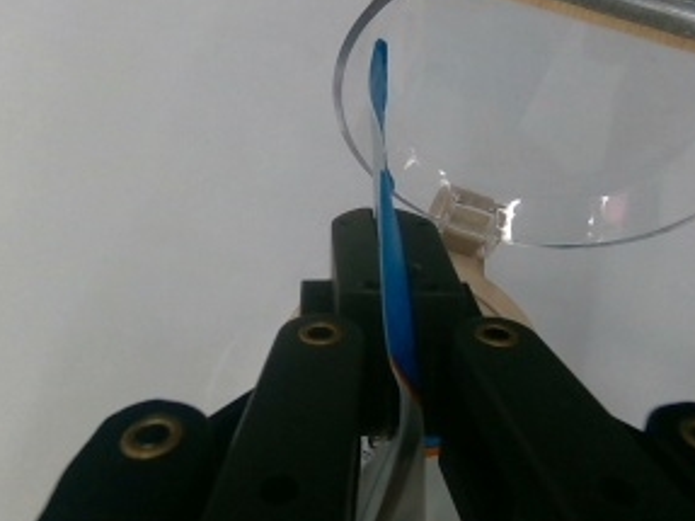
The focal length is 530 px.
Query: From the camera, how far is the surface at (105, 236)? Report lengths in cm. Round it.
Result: Somewhere near 25 cm.
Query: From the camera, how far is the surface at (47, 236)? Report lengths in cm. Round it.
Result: Somewhere near 25 cm.
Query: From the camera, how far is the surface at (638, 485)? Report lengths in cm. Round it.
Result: Somewhere near 5 cm.
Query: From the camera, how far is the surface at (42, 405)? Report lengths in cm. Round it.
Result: Somewhere near 23 cm.
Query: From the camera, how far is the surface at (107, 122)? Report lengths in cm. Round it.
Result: Somewhere near 26 cm.
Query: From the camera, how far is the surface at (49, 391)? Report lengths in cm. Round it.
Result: Somewhere near 23 cm.
